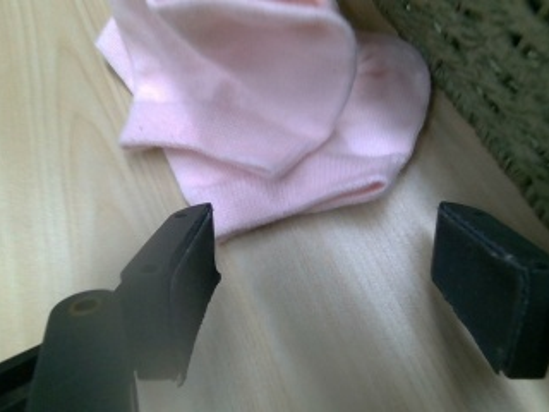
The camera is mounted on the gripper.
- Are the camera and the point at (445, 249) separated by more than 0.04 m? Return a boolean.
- true
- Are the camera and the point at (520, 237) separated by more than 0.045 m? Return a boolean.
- true
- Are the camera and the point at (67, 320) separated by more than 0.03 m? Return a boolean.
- true
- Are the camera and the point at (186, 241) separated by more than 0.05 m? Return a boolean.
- true
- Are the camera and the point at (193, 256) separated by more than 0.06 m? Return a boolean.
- true
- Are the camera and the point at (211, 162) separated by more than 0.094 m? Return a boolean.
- true
